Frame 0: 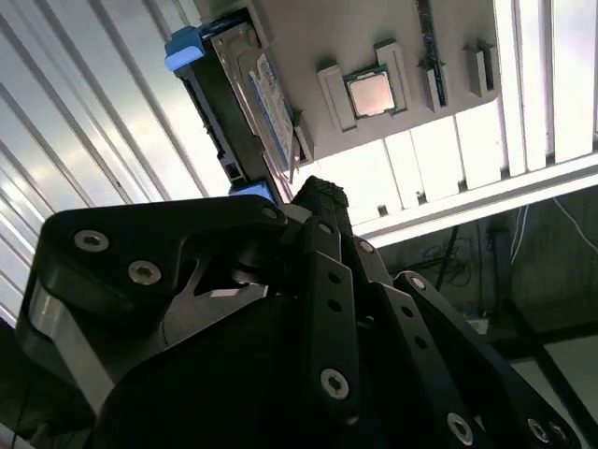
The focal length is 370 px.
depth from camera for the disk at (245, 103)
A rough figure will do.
Depth: 17 cm.
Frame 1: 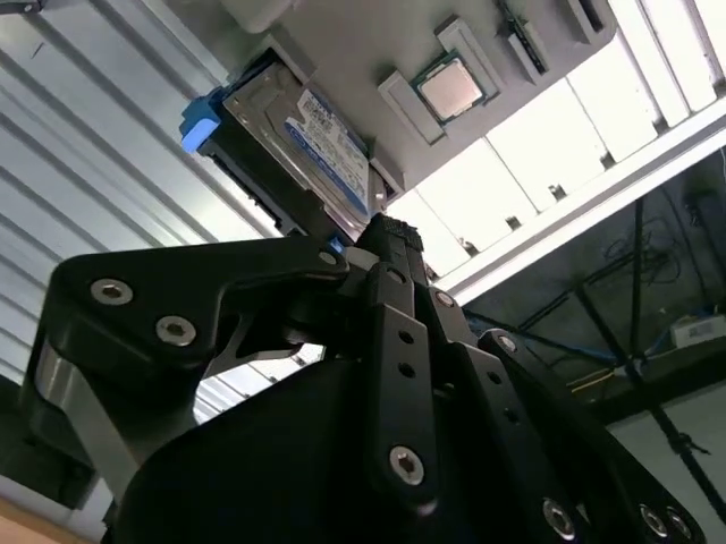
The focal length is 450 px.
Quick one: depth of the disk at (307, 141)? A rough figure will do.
The disk at (307, 141) sits about 22 cm away.
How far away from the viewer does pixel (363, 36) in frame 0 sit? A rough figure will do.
Close to 28 cm.
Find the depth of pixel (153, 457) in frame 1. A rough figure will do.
Close to 6 cm.
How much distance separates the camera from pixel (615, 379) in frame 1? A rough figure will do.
About 147 cm from the camera.
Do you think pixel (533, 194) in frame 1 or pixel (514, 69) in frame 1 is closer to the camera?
It looks like pixel (514, 69) in frame 1 is nearer.
